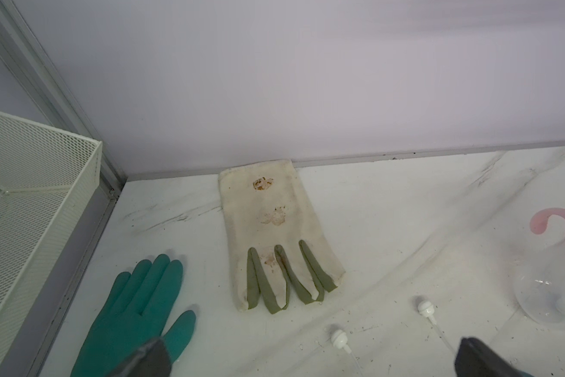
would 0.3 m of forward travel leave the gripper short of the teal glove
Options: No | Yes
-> No
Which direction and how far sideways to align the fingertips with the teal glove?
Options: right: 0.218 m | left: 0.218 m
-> left: 0.218 m
